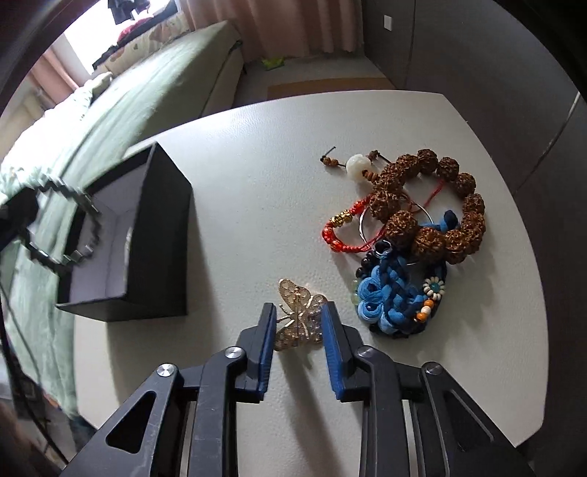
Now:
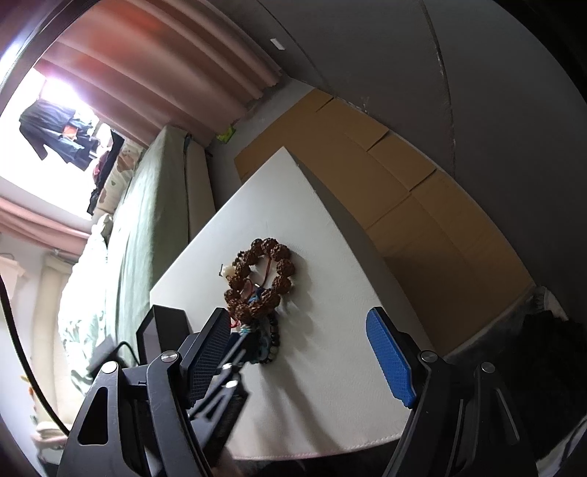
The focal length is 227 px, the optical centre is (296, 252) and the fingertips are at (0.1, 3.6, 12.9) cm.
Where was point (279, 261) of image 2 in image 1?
[469, 194]
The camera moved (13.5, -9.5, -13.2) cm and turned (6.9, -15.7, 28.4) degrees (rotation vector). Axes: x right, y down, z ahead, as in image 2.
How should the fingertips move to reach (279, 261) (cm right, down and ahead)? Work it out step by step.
Same point in image 1: (469, 194)
Lens distortion: too large to triangulate
Depth ≈ 22.7 cm
Right of the camera = (x - centre x) × depth / focal length = (279 - 296) × 22.7 / 227 = -1.7 cm
Down from the camera = (y - centre y) × depth / focal length = (261 - 252) × 22.7 / 227 = 0.9 cm
From the fingertips = (right, down, depth) - fingertips = (-1.7, 0.9, 22.7) - (0.1, 3.6, 12.9) = (-1.8, -2.7, 9.8) cm
Between the fingers? no
